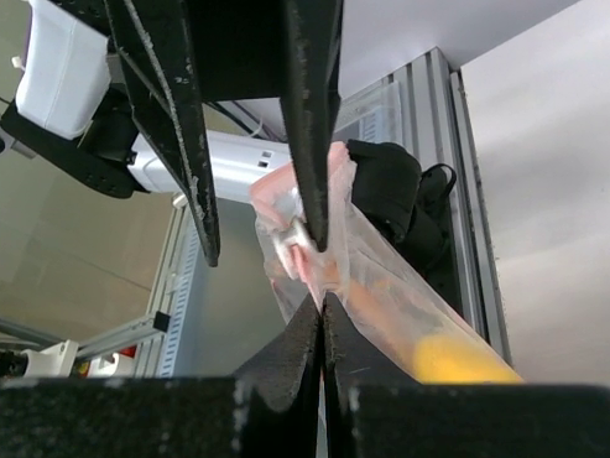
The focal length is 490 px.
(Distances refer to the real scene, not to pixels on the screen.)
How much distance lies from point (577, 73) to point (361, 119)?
29.0 centimetres

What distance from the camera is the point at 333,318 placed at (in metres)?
0.12

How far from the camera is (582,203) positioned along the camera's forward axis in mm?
426

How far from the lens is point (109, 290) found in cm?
184.4

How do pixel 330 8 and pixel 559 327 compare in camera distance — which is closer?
pixel 330 8

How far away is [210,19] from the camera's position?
0.17m

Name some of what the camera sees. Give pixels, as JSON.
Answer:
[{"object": "clear film", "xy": [405, 303]}]

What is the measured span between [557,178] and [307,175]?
1.310 feet

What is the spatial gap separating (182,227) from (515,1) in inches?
26.00

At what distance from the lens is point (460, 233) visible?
0.49 meters

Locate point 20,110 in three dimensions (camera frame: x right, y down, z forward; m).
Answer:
(-0.244, -0.101, 0.427)

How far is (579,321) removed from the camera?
1.241 feet

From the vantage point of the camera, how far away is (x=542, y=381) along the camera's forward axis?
0.37 meters

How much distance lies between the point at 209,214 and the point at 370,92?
635 millimetres

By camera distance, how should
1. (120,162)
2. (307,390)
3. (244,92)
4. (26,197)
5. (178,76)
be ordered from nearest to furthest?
(307,390)
(178,76)
(244,92)
(120,162)
(26,197)

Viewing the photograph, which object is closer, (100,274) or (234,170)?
(234,170)

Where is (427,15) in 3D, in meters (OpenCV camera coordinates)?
(0.160, -0.279, 0.636)

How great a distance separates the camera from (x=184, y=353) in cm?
73.6
